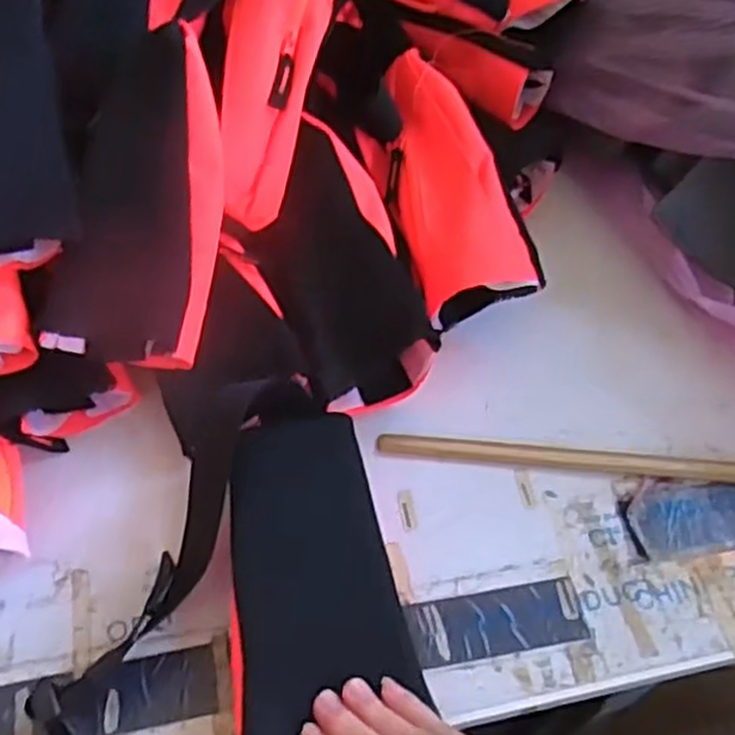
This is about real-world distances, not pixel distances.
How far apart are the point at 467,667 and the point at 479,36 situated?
490 millimetres

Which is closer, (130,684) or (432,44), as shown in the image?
(130,684)

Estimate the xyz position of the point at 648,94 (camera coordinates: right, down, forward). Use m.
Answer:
(0.224, -0.218, 0.624)

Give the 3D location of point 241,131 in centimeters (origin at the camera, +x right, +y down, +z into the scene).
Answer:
(-8.6, -16.2, 53.7)

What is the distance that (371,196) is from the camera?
0.577 metres

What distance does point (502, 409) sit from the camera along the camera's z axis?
22.27 inches

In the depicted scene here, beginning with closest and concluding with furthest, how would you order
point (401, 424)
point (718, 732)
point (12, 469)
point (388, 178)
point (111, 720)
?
point (111, 720) → point (12, 469) → point (401, 424) → point (388, 178) → point (718, 732)

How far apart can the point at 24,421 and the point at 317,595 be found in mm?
216

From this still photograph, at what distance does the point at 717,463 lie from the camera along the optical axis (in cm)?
53.5

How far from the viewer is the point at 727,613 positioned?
1.575ft

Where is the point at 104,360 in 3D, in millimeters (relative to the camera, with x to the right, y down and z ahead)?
(-173, -4, 514)

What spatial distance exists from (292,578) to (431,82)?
15.24 inches

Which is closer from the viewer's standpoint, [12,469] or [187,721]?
[187,721]

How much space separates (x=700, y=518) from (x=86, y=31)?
53.8cm

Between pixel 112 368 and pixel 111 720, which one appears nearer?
pixel 111 720

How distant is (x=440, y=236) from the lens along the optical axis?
564mm

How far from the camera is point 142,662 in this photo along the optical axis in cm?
45.1

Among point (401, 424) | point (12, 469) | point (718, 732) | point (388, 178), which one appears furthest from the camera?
point (718, 732)

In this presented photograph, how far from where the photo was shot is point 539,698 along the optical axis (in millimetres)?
451

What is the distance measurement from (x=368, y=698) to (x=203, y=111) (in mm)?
377

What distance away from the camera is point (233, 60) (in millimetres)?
541

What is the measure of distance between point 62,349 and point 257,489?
0.155 m

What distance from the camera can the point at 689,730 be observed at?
105.3 cm
